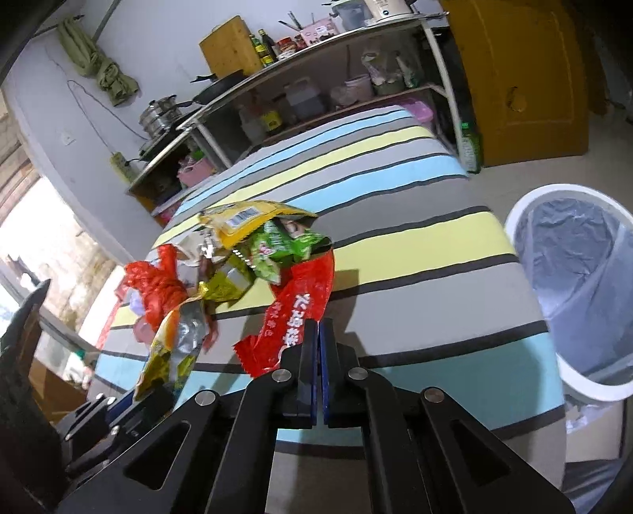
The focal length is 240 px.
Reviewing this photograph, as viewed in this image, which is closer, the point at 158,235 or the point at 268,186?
the point at 268,186

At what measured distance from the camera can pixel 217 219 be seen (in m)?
0.196

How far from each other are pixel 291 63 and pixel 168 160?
904 millimetres

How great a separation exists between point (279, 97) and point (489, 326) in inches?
51.52

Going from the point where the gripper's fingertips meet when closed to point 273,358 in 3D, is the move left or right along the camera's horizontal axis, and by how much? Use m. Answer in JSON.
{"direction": "left", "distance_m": 0.024}

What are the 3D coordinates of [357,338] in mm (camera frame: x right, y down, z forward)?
(25, 43, 140)

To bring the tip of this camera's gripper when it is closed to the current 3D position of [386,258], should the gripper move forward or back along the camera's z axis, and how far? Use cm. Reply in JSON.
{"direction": "forward", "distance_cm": 3.9}

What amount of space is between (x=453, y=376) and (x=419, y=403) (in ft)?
0.166

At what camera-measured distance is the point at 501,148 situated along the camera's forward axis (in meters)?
0.759

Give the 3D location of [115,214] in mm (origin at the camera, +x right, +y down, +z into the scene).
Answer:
(-1180, -305, 1052)

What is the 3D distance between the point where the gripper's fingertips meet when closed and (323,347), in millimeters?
33

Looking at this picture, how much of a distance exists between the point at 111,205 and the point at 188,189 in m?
0.531

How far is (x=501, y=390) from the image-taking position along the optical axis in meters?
0.081

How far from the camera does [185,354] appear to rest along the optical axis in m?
0.128

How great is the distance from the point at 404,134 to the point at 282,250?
0.248 metres

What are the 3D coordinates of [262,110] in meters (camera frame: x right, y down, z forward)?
(-0.270, -0.808, 1.052)

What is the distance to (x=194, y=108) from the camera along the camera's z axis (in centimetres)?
104.9

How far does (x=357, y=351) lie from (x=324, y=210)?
0.151m

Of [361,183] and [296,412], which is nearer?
[296,412]

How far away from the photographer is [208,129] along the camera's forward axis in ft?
2.985

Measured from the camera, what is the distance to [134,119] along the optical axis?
3.656ft

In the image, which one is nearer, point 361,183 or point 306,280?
point 306,280

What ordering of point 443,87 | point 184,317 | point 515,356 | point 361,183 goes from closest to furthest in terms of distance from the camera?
point 515,356
point 184,317
point 361,183
point 443,87

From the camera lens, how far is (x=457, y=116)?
67.5 centimetres

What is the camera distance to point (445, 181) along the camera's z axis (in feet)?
0.625

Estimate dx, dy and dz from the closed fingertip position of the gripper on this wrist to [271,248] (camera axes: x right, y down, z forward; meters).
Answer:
(-0.032, -0.049, 0.043)

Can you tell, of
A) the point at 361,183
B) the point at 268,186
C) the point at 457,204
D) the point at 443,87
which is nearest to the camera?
the point at 457,204
